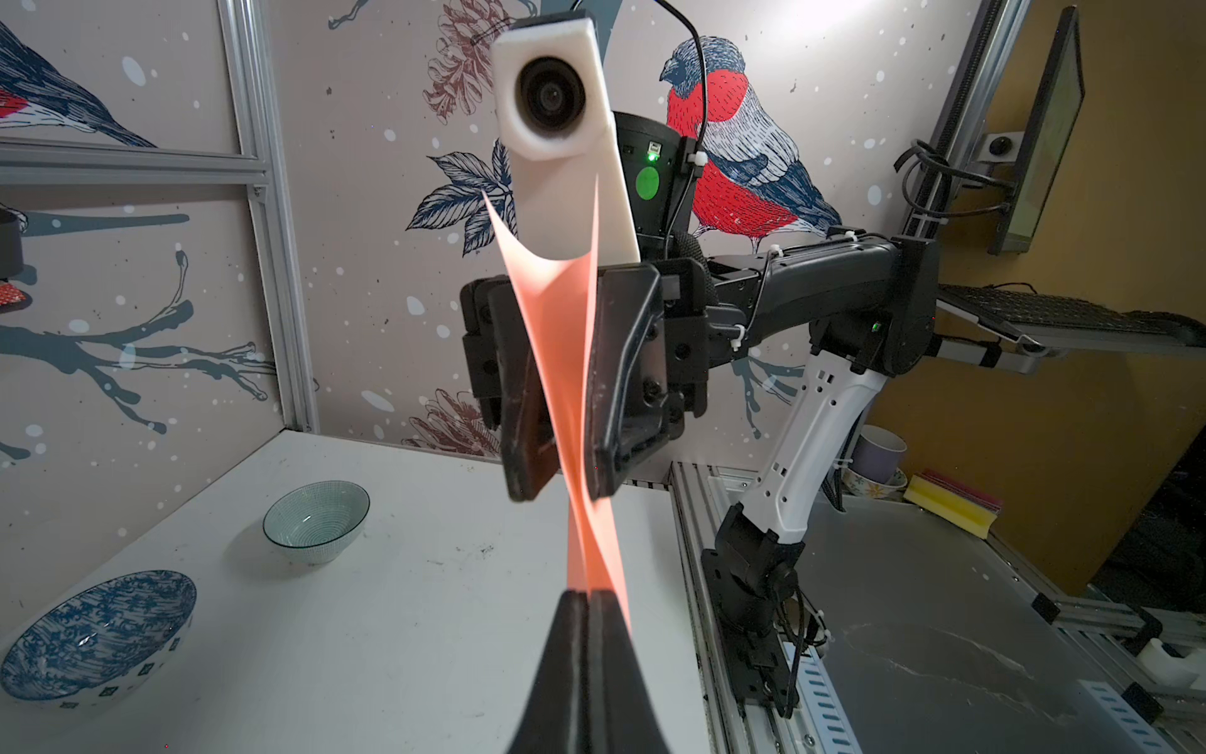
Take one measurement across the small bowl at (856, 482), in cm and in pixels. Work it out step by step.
Real size ≈ 12.1 cm
Edges: (843, 482), (907, 485)
Size in pixels = √((907 - 843)² + (485 - 482)²) = 64 px
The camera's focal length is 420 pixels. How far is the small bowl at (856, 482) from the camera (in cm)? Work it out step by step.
Depth = focal length · real size / size in pixels = 420 · 12.1 / 64 = 79.4 cm
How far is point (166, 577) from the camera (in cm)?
43.3
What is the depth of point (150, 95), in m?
0.516
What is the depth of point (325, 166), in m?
0.668
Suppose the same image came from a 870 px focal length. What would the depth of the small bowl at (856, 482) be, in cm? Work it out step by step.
Depth = focal length · real size / size in pixels = 870 · 12.1 / 64 = 164.5 cm
